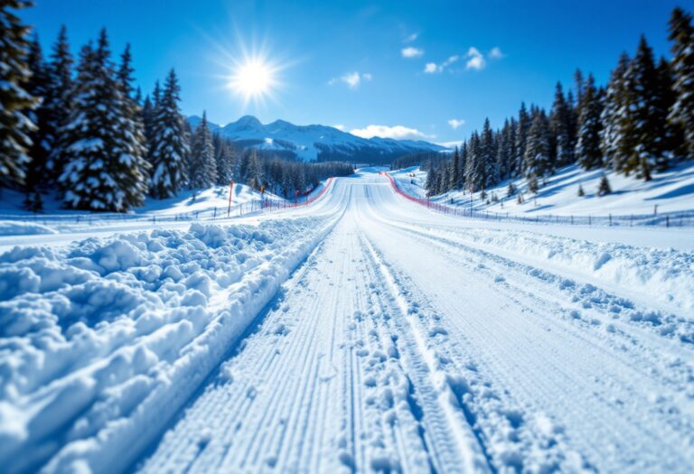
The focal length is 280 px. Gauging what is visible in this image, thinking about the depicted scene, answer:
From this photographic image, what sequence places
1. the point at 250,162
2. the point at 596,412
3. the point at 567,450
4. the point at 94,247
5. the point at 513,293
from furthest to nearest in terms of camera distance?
the point at 250,162
the point at 513,293
the point at 94,247
the point at 596,412
the point at 567,450

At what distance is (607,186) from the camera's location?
2980cm

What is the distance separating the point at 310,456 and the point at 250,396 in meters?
0.88

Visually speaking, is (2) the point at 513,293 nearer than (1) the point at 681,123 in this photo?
Yes

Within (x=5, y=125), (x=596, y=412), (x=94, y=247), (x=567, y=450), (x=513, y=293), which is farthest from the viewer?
(x=5, y=125)

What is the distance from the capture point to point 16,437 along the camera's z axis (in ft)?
5.50

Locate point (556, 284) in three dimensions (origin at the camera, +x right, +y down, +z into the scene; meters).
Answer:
(4.28, 0.98, 5.77)

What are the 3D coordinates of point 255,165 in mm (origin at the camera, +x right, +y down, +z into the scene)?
(-22652, -17630, 69750)

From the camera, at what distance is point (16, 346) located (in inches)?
89.8

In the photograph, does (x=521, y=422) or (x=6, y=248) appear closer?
(x=521, y=422)

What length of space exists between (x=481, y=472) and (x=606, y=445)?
3.37 feet

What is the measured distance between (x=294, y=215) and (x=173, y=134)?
17.7 m

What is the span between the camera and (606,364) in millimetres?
3025

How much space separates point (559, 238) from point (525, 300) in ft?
20.4

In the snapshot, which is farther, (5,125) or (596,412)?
(5,125)

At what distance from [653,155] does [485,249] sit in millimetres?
32214

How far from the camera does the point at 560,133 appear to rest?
47.9 metres

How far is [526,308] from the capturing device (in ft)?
15.4

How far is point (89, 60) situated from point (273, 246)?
27.3m

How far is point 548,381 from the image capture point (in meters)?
2.80

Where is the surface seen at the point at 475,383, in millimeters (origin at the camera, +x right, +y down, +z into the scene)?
(1265, 1439, 2775)

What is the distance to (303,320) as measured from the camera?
14.2 ft

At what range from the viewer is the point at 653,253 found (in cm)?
665
